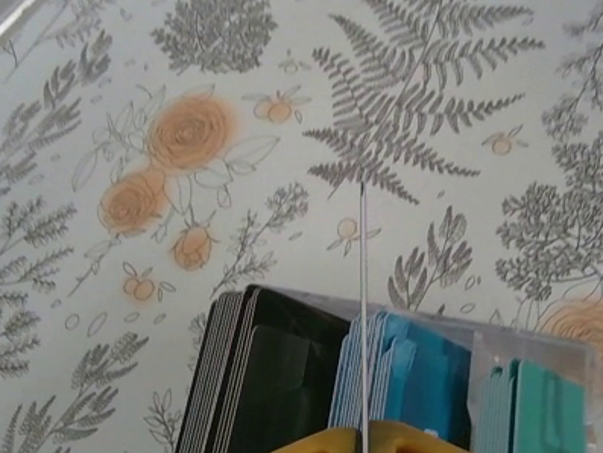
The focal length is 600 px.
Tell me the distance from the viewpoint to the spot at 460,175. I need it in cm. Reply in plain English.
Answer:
Relative to the camera, the spot at 460,175 sits at a depth of 24.5 cm.
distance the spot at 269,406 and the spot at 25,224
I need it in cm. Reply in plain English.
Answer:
A straight line from the spot at 269,406 to the spot at 25,224 would be 17.6 cm long.
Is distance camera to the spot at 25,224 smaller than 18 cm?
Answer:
no
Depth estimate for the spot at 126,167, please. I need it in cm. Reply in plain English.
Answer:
The estimated depth of the spot at 126,167 from the camera is 28.0 cm.
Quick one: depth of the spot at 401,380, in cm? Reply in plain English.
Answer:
From where the picture was taken, the spot at 401,380 is about 15.8 cm away.
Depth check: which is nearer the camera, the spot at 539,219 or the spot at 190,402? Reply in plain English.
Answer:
Of the spot at 539,219 and the spot at 190,402, the one in front from the camera's view is the spot at 190,402.
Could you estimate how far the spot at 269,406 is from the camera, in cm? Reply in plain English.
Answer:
From where the picture was taken, the spot at 269,406 is about 15.4 cm away.
